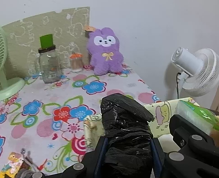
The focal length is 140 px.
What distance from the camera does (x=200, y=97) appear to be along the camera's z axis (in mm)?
1015

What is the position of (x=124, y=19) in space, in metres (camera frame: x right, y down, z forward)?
(0.063, -0.336, 0.617)

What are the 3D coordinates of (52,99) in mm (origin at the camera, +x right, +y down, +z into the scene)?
(-184, 31, 424)

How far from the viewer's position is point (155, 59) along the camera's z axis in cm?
75.7

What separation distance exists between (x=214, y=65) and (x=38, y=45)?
32.61 inches

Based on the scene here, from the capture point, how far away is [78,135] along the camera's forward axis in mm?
293

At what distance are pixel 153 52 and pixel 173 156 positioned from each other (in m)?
0.749

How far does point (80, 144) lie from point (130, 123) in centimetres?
19.1

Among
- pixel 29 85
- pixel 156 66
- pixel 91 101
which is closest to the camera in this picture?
pixel 91 101

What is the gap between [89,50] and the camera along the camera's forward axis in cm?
57.6

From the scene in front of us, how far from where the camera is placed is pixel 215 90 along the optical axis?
0.984m

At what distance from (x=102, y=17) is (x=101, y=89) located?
0.358 metres

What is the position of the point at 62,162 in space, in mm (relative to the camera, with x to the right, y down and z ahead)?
(-96, 137, 232)

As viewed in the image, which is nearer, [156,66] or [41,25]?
[41,25]

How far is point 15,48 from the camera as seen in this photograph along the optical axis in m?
0.543

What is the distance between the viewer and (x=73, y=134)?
11.64 inches

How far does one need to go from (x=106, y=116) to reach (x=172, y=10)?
761mm

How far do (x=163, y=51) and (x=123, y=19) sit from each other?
30.2 centimetres

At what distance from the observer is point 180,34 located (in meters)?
0.708

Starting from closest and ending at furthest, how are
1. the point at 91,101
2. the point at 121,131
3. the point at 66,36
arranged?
the point at 121,131 < the point at 91,101 < the point at 66,36

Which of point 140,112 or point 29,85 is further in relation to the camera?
point 29,85

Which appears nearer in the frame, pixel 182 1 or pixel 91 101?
pixel 91 101

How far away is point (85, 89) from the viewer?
0.468 m
